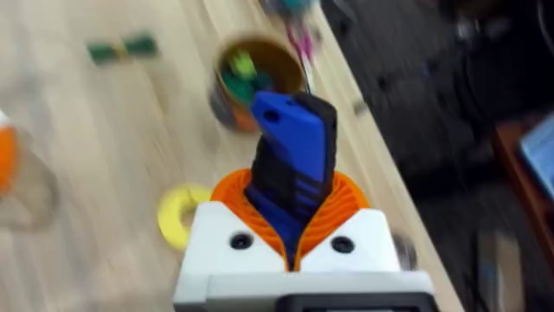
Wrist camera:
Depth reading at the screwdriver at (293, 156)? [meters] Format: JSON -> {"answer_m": 0.152}
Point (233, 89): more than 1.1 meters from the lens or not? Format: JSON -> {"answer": false}
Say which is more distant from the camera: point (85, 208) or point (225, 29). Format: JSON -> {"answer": "point (225, 29)"}
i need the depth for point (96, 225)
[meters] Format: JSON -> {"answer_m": 0.410}
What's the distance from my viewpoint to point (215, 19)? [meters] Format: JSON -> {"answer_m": 0.593}
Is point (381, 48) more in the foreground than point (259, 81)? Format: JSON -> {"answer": false}
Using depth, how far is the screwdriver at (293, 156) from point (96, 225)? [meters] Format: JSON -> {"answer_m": 0.367}
